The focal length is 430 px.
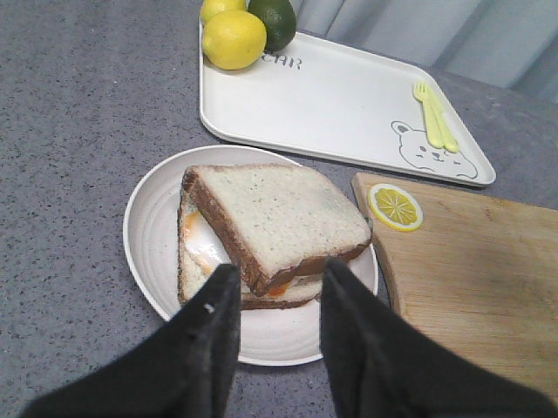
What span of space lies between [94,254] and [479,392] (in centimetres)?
28.3

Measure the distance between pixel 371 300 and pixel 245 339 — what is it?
215 mm

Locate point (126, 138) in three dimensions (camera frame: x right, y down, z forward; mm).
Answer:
(-136, -45, 383)

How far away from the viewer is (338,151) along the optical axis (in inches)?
18.70

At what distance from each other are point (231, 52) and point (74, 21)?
0.579ft

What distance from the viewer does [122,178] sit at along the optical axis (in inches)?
13.81

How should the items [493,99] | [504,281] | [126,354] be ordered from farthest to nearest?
[493,99]
[504,281]
[126,354]

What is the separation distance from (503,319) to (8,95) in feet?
1.521

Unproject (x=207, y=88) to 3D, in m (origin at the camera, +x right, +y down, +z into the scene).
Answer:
(-0.079, -0.112, 0.472)

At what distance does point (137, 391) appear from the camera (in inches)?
2.47

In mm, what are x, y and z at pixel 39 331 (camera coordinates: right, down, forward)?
(-140, 83, 252)

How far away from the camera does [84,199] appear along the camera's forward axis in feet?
1.063

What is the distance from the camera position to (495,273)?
404 mm

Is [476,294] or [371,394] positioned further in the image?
[476,294]

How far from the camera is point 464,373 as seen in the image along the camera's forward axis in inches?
2.65

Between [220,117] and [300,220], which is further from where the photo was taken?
[220,117]

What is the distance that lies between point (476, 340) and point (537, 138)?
473mm

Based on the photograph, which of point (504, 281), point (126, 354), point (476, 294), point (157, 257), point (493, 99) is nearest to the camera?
point (126, 354)

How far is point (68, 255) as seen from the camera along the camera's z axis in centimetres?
29.0

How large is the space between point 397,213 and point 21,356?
0.314 meters

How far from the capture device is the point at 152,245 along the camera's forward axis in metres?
0.312

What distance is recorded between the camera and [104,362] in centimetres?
25.3

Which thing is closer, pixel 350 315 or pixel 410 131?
pixel 350 315
